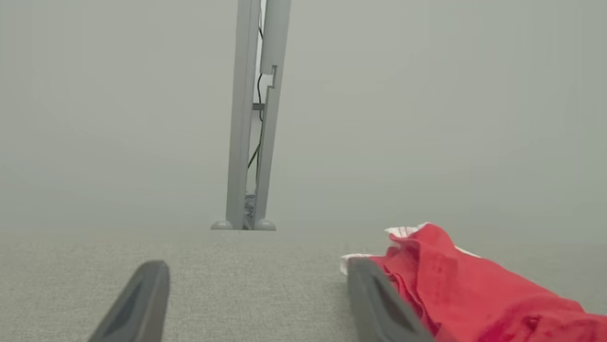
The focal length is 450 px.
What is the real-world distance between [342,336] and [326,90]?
1.646 feet

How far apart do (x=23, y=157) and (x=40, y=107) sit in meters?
0.085

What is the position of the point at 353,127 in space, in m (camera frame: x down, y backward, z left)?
(-0.069, -0.769, -0.080)

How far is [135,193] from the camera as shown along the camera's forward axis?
72.0 centimetres

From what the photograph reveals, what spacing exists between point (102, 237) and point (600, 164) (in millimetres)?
871

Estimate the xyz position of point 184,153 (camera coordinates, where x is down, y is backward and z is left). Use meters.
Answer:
(-0.028, -0.716, 0.190)

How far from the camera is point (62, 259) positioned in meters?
0.357

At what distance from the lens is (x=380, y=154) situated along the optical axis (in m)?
0.793

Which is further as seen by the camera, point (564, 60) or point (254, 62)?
point (564, 60)

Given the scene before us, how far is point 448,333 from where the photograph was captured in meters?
0.229

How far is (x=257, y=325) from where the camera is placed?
296 mm

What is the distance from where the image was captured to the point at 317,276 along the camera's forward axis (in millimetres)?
377

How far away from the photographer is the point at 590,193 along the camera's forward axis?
35.18 inches

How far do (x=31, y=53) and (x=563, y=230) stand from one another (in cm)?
97.5

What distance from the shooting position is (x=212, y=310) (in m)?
0.306

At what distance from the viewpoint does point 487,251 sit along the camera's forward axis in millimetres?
487

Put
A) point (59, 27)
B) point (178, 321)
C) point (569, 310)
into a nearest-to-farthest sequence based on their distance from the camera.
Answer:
point (569, 310), point (178, 321), point (59, 27)

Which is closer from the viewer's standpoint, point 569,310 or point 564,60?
point 569,310

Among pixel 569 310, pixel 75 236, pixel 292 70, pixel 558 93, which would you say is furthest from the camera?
pixel 558 93

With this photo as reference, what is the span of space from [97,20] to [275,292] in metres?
0.493

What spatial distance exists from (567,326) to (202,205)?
1.962 feet

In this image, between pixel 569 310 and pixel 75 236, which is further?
pixel 75 236

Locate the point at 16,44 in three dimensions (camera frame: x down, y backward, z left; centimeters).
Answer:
(-17.6, -61.9, 39.7)
